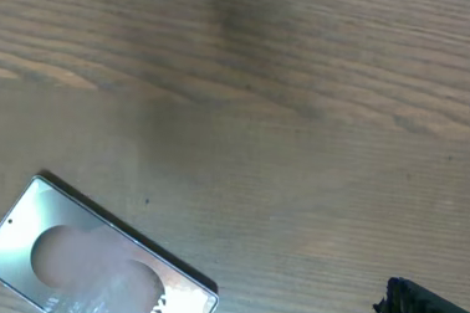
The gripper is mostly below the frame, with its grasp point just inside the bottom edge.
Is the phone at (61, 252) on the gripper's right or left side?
left
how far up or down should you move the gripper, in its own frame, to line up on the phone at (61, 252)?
down 4.6 inches
